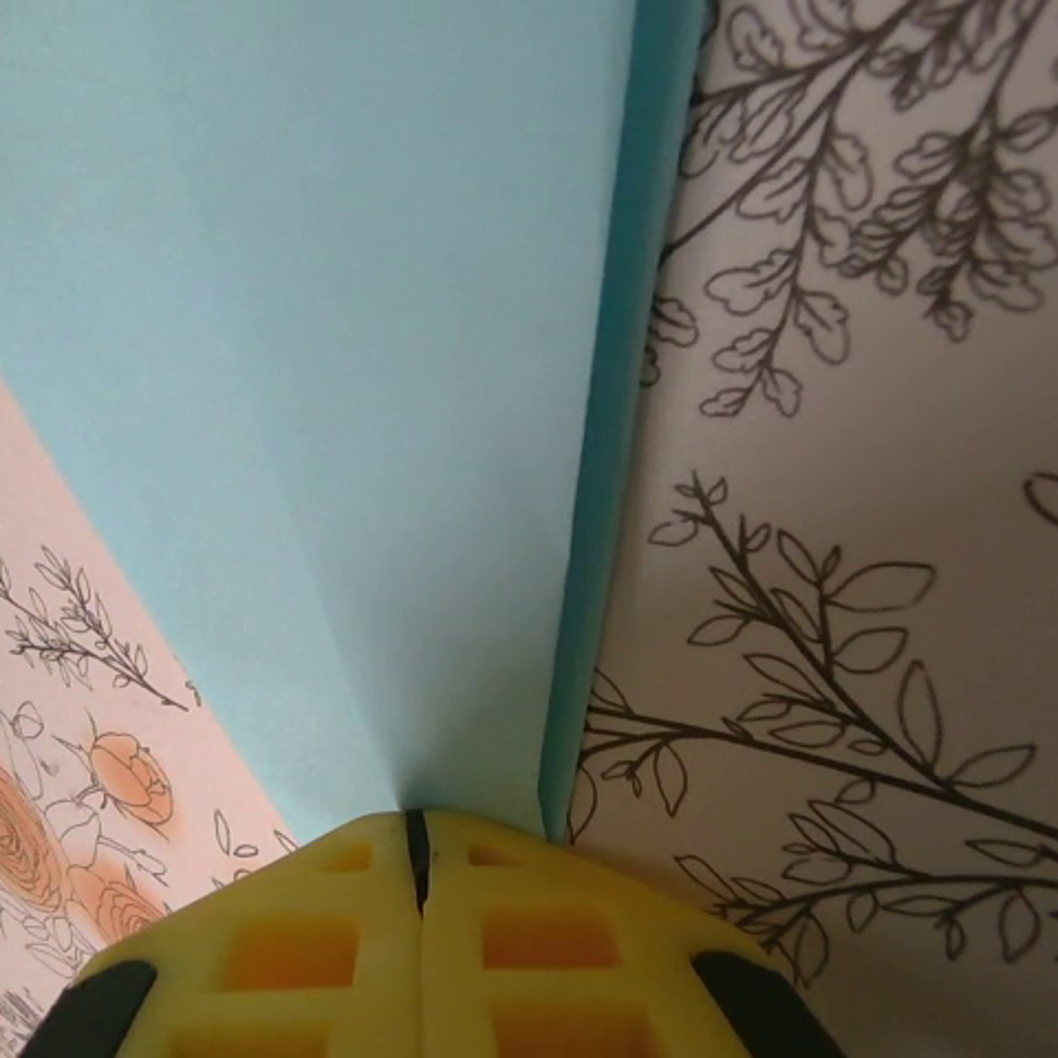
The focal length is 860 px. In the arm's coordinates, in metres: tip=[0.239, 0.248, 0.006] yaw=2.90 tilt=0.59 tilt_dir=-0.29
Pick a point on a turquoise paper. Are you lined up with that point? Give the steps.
Turquoise paper: at (270, 252)
Where the gripper would land: (430, 848)
Error right in the picture ≈ -0.013 m
Error up in the picture ≈ 0.063 m
Picture right, in the arm's axes = (cos(yaw), sin(yaw)) = (cos(2.90), sin(2.90)) = (-0.971, 0.239)
Picture up, in the arm's axes = (-sin(yaw), cos(yaw)) = (-0.239, -0.971)
Move = error right × picture right + error up × picture up = -0.013 × (-0.971, 0.239) + 0.063 × (-0.239, -0.971) = (-0.002, -0.064) m
New position = tip + move = (0.239, 0.248) + (-0.002, -0.064) = (0.237, 0.184) m
Length of the move = √((-0.002)² + (-0.064)²) = 0.064 m
Lined up (within 0.02 m)? 0.064 ≥ 0.02, so no
